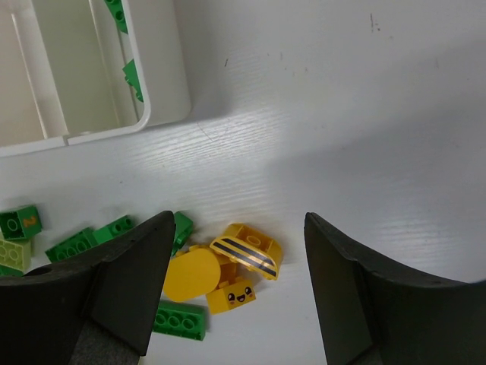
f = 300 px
- Pretend the robot grabs the dark green lego @ (130,81) and brings it to the green brick @ (20,223). Does the gripper carry it left or right in the frame?
- Left.
- To land on the dark green lego @ (130,81), should the green brick @ (20,223) move up or down on screen?
- Up.
